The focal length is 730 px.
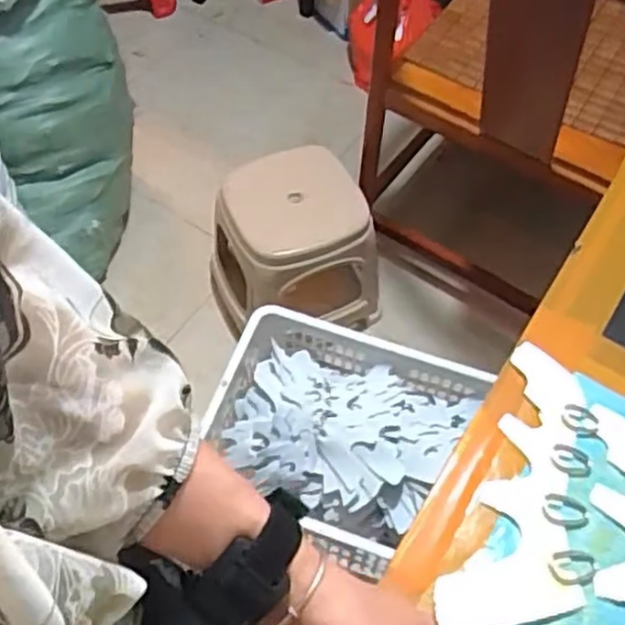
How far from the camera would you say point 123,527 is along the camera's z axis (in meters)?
0.357

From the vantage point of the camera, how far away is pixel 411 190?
61.73 inches

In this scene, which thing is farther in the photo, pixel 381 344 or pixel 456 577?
pixel 381 344

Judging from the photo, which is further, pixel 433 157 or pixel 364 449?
pixel 433 157

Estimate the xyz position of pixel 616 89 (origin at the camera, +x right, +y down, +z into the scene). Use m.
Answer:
(0.478, -0.352, 1.131)

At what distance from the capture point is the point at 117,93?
4.285 feet

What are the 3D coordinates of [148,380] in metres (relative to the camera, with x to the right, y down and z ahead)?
(-0.079, 0.032, 0.353)

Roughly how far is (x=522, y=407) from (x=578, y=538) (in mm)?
97

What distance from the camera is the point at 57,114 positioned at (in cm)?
122.2

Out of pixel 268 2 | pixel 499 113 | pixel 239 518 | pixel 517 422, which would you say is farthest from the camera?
pixel 268 2

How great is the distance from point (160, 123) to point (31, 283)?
1.474m

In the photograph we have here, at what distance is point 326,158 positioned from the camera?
1.280 metres

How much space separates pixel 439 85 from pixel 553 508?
81.7 cm

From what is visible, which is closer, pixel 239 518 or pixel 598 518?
pixel 239 518

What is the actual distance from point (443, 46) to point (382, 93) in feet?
0.475

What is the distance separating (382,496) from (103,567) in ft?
2.465

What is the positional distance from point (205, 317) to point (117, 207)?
277mm

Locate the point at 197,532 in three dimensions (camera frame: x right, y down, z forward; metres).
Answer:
(-0.056, 0.107, 0.365)

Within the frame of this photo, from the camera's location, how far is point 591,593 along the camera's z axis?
0.485 metres

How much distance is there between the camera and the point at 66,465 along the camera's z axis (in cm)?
34.1

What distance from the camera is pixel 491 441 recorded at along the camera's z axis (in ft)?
1.780

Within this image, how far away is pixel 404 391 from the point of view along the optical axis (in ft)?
3.779

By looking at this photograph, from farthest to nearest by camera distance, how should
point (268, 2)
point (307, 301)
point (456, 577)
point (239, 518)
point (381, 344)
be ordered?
point (268, 2) > point (307, 301) > point (381, 344) > point (456, 577) > point (239, 518)
